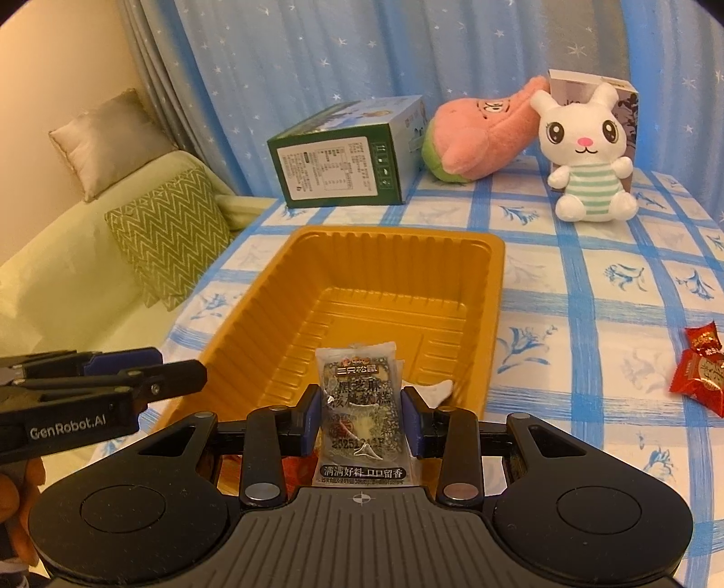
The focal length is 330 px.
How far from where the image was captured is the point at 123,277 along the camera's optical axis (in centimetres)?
101.0

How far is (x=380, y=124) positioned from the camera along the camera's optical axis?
400mm

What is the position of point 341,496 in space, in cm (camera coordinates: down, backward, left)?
(3.4, -5.6, 0.4)

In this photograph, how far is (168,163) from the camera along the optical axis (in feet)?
3.458

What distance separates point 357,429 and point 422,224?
1.150 feet

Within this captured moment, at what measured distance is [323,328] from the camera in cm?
33.6

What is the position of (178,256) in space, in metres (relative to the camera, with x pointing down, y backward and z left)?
(-0.192, -1.010, 0.614)

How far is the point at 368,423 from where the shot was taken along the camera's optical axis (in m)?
0.131

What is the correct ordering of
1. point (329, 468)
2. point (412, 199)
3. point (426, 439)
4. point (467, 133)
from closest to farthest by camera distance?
point (426, 439)
point (329, 468)
point (467, 133)
point (412, 199)

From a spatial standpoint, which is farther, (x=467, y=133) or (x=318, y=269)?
(x=467, y=133)

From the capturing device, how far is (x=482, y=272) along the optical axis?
0.281 m

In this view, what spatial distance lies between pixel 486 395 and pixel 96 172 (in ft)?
4.462

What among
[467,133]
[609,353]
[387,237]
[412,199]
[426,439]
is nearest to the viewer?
[426,439]

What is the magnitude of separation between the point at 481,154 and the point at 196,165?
3.795 ft

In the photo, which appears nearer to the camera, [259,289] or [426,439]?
[426,439]

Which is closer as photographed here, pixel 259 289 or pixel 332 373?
pixel 332 373

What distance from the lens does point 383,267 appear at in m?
0.336

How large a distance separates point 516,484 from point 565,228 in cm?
40.9

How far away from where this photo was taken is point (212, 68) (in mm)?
879

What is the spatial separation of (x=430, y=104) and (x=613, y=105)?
0.479 m

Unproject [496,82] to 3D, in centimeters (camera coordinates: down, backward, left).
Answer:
(-50.0, -56.7, -29.4)

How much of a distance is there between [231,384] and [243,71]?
1.087m

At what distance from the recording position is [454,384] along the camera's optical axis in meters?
0.248
